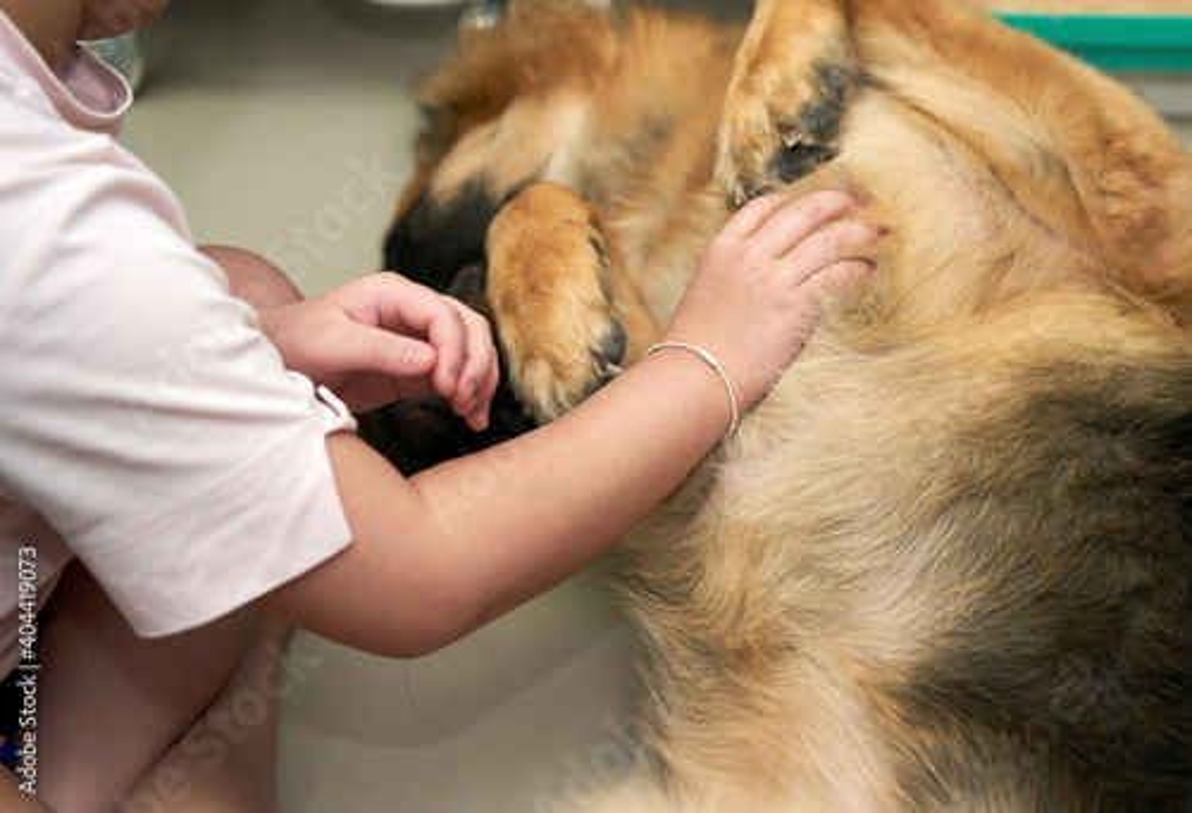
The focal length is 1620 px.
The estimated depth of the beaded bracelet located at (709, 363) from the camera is 80.3 cm.
